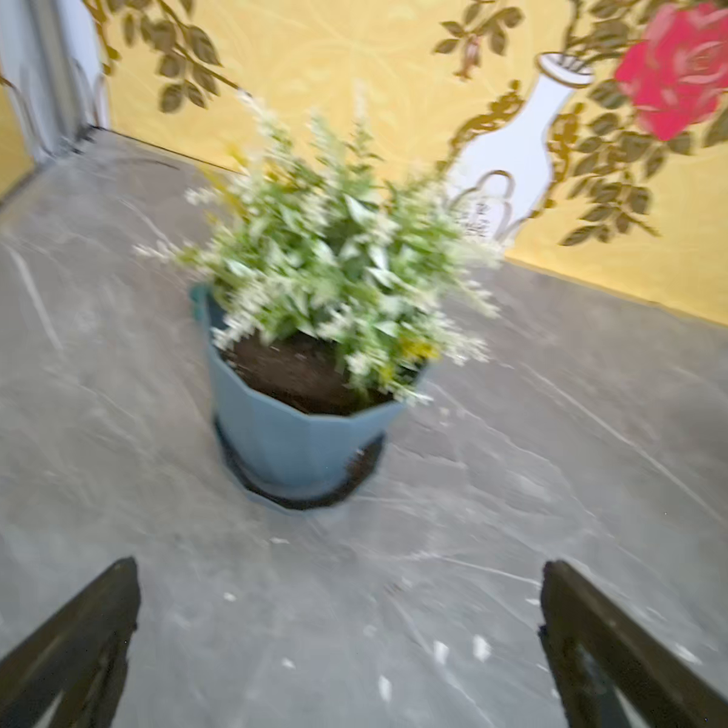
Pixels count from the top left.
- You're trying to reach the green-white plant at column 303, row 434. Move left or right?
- left
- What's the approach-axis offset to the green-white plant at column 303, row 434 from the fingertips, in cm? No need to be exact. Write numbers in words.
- ten centimetres
